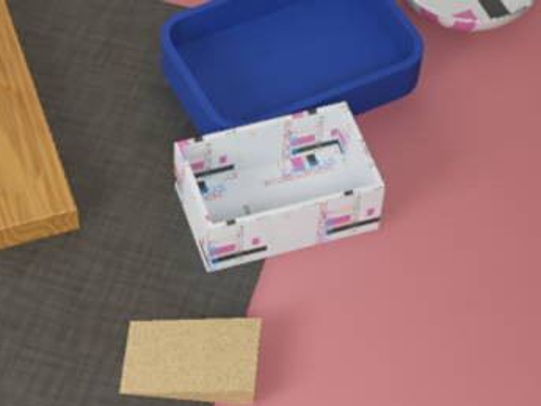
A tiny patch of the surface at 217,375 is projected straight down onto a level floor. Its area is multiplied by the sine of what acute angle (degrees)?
77 deg.
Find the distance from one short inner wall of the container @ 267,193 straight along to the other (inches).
3.9 inches.
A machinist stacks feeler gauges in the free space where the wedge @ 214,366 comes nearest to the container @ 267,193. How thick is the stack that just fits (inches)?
1.5 inches.
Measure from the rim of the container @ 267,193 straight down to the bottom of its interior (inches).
1.5 inches.
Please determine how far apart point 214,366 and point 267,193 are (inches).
5.0 inches.
